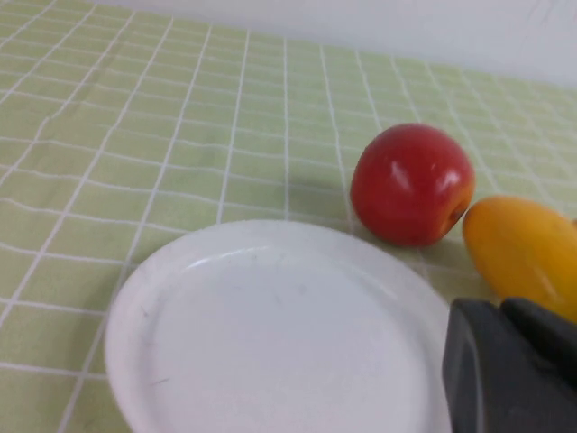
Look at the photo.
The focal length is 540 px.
Question: How much jaw opening does the apple at <413, 178> require (meters)? Roughly is fine. Leave out the unit.
Answer: 0.08

Question: distance camera the apple at <413, 178>
Use meters. Roughly is fine. Leave out the unit.
Answer: 0.35

Question: What is the distance between the camera and the yellow mango (meters)? Roughly is fine. Leave out the unit.
Answer: 0.33

Question: What distance separates the white plate from the camera (meters)? Roughly is fine. Leave out the unit.
Answer: 0.30

